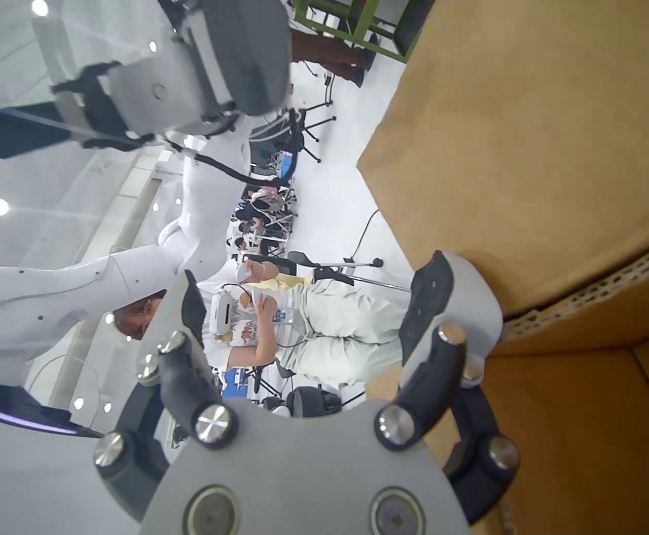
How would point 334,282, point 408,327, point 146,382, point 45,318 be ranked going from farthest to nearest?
point 334,282
point 45,318
point 408,327
point 146,382

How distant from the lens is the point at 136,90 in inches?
5.19

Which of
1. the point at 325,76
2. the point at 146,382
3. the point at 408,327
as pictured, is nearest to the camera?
the point at 146,382

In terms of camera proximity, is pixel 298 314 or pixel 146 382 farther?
pixel 298 314

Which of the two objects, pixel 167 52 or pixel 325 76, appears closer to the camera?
pixel 167 52

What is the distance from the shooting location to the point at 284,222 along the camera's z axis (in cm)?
390.0

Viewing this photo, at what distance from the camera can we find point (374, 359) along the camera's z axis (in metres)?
0.725

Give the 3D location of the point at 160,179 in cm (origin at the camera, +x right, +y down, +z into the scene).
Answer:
(-317.4, -167.6, 496.1)

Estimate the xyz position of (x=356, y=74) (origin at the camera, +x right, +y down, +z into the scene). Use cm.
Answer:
(37.1, -162.9, 204.8)

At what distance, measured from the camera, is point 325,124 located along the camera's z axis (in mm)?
3088

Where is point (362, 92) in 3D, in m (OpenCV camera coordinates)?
(0.441, -1.507, 2.123)

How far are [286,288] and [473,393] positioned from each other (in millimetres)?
1089

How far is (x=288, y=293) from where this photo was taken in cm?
109.6

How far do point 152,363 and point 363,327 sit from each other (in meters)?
0.747

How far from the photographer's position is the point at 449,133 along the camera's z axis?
0.100m

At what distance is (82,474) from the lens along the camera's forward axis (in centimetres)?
23.7

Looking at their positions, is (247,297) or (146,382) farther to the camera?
(247,297)

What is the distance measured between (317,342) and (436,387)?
0.907 m

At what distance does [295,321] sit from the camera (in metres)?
1.014

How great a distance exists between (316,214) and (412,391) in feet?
9.734

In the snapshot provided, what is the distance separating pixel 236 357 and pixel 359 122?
211.9 centimetres

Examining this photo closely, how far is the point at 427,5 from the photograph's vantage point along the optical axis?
39.29 inches
